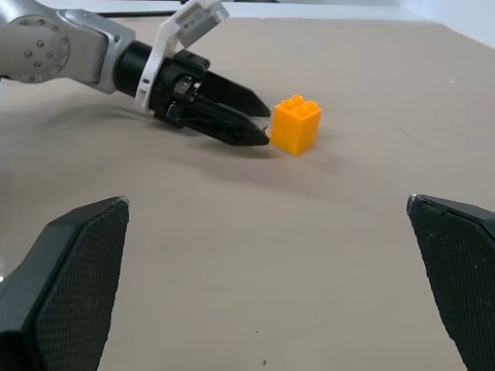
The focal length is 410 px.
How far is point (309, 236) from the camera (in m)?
0.277
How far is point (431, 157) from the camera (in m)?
0.379
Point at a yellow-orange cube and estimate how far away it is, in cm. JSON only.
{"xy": [296, 124], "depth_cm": 34.9}
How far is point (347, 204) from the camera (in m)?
0.310
